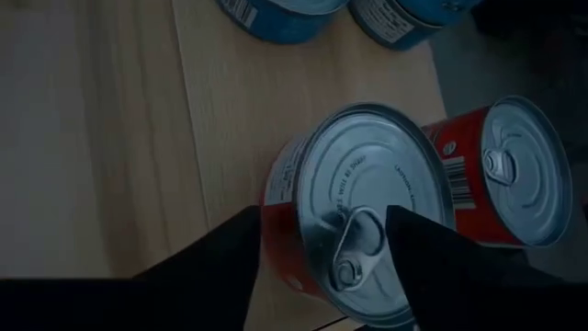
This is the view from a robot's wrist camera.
[request] With the camera looking straight north, which compass direction, west or east, leads from the red can located at (499,147) toward the blue-labelled can located at (399,22)? Answer in JSON.
[reply] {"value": "west"}
[request] If a robot wrongly reported which side of the red can located at (499,147) the blue-labelled can located at (399,22) is on, what did it report, left or right? Answer in JSON.
[reply] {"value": "right"}
